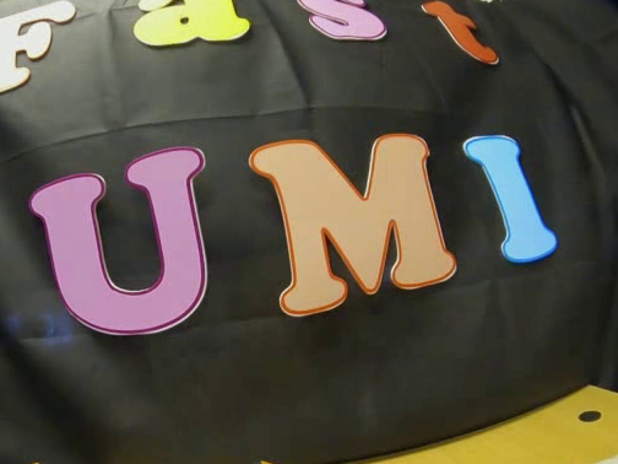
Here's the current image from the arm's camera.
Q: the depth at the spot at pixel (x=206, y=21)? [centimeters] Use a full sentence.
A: Looking through the camera, the spot at pixel (x=206, y=21) is about 71.7 centimeters away.
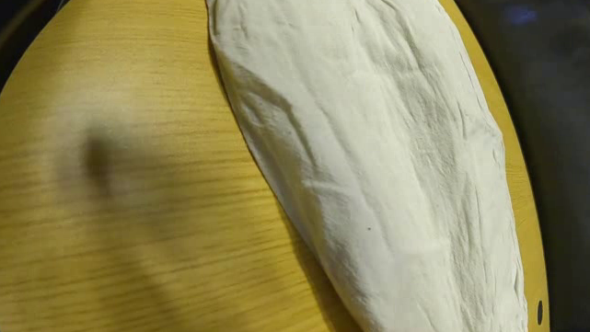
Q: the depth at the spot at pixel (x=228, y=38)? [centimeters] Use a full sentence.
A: Looking through the camera, the spot at pixel (x=228, y=38) is about 13.0 centimeters away.
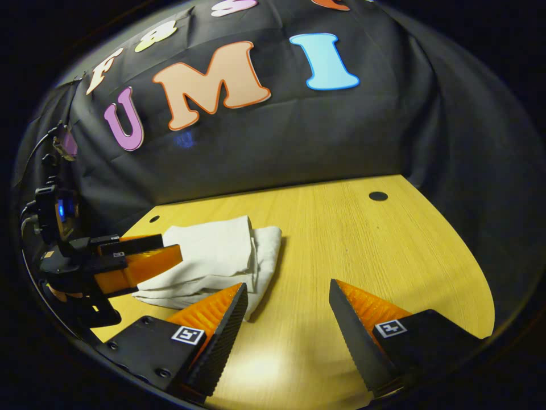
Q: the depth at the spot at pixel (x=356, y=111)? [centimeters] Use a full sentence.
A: Looking through the camera, the spot at pixel (x=356, y=111) is about 47.0 centimeters away.
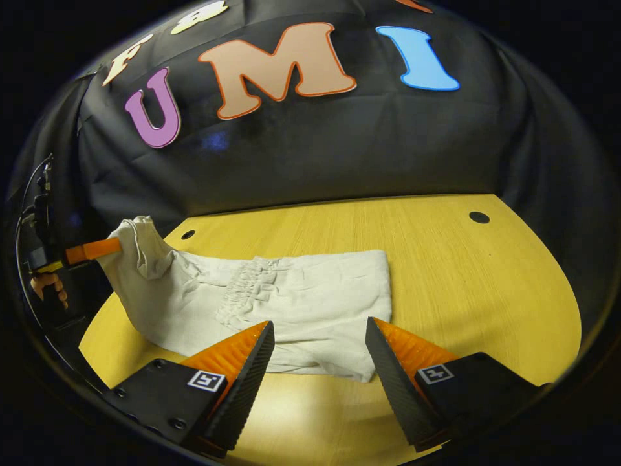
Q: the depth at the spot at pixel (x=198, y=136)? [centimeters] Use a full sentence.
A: Looking through the camera, the spot at pixel (x=198, y=136) is about 48.2 centimeters away.
